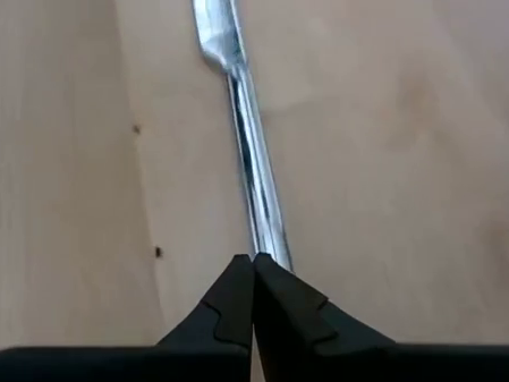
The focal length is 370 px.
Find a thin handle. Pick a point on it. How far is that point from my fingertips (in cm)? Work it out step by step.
Where the fingertips would meet: at (252, 268), depth ≈ 10.9 cm
Thin handle: at (263, 204), depth ≈ 13.4 cm
Ahead = object depth − fingertip depth = 13.4 − 10.9 = 2.5 cm
Right of the fingertips ≈ 0.7 cm
Down from the fingertips ≈ -1.9 cm
Straight-line distance = √(ahead² + right² + down²) = √(2.5² + 0.7² + (-1.9)²) = 3.2 cm
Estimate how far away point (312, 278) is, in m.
0.121
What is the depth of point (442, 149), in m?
0.136
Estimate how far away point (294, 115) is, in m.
0.148
